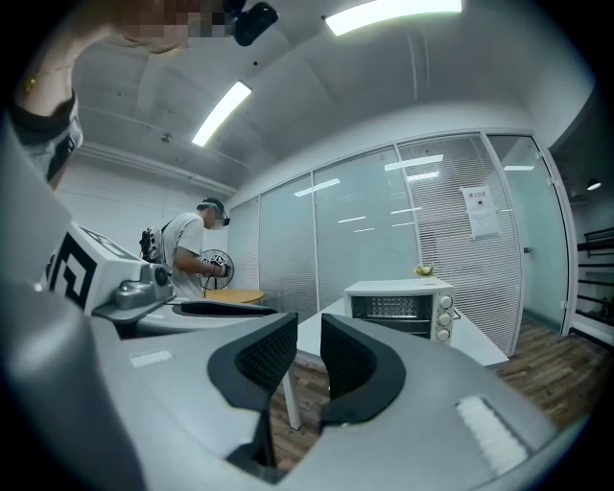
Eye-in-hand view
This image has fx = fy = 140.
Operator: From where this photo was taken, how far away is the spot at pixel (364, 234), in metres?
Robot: 1.47 m
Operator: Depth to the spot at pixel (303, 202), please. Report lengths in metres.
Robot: 1.94 m
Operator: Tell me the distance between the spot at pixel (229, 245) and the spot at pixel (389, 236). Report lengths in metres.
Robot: 2.97 m
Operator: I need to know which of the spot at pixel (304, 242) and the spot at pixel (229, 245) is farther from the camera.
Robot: the spot at pixel (229, 245)
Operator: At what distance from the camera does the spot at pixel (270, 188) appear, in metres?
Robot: 2.35 m
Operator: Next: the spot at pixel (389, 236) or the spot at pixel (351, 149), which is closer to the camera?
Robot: the spot at pixel (389, 236)
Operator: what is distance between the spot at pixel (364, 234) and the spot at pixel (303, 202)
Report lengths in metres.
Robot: 0.93 m
